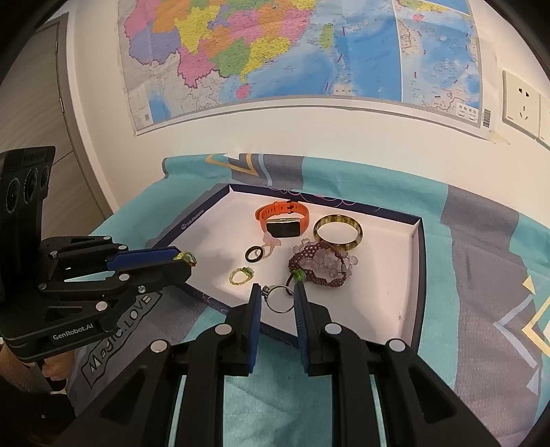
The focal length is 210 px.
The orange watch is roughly 64 mm across.
